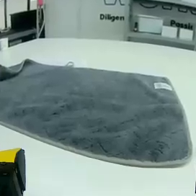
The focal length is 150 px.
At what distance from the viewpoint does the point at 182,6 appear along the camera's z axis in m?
1.99

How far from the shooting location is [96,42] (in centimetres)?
100.1

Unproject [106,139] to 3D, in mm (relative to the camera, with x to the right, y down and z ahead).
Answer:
(13, 65, 233)

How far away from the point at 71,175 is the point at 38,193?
52 mm

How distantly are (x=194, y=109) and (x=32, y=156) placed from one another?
0.34 metres

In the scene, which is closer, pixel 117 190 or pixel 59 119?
pixel 117 190

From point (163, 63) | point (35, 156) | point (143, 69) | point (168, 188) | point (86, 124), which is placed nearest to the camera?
point (168, 188)

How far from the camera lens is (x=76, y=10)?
2.54m

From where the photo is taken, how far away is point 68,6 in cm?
250.8

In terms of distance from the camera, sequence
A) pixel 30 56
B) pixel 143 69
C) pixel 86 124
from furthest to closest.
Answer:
1. pixel 30 56
2. pixel 143 69
3. pixel 86 124

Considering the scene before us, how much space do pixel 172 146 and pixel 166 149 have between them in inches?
0.58

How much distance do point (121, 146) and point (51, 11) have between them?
3104 mm

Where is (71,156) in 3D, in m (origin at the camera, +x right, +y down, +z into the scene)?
(-0.039, 0.086, 0.209)

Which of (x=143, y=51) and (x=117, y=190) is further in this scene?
(x=143, y=51)

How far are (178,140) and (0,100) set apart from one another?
39.5 centimetres

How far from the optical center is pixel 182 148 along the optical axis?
0.20 metres

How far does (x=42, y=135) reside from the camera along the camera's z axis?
240 mm

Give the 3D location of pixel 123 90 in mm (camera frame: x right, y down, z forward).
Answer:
(63, -18, 374)

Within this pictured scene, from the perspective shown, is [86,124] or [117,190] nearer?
[117,190]

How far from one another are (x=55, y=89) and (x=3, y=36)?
2354 mm

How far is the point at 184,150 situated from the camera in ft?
0.66

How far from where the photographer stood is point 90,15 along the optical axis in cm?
255.8

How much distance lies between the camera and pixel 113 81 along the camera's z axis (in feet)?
1.37
